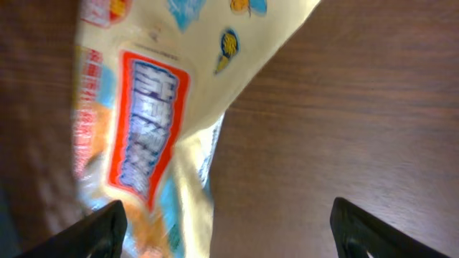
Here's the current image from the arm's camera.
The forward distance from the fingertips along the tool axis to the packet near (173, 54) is 4.5 centimeters.
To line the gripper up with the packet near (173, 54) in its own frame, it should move 2.7 centimeters left and 5.6 centimeters up.
